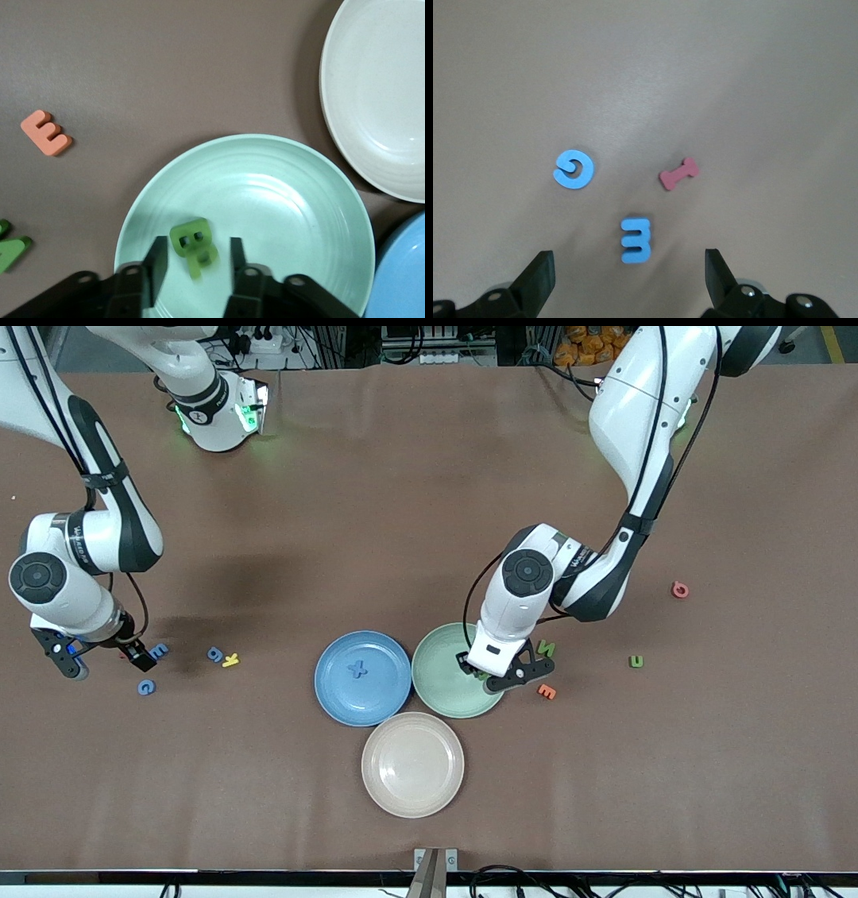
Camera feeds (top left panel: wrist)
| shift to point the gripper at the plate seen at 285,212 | Right by 70 mm, up by 15 mm |
